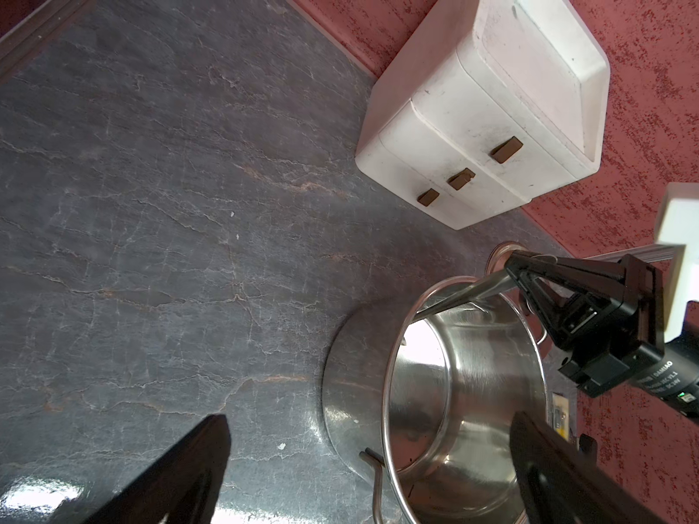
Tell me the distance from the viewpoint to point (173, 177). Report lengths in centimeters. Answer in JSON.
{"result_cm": 37.3}
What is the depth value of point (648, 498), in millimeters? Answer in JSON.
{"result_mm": 573}
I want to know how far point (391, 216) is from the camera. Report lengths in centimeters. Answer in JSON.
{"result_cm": 52.5}
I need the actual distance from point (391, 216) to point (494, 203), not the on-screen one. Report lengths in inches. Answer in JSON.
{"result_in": 7.0}
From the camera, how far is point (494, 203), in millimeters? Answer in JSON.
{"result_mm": 489}
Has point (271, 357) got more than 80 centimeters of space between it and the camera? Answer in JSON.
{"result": false}
